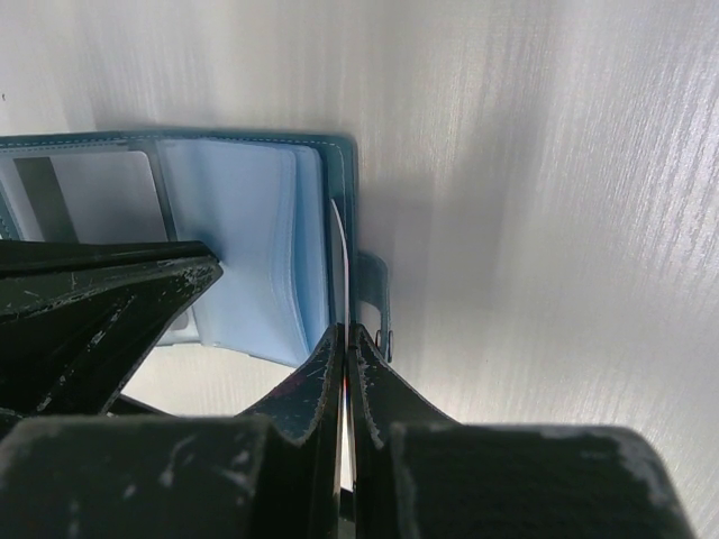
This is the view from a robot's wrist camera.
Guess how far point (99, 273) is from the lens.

Around 148 mm.

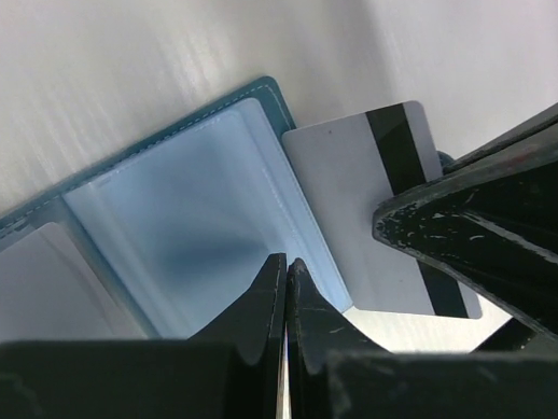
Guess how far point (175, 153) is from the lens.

Around 140 mm.

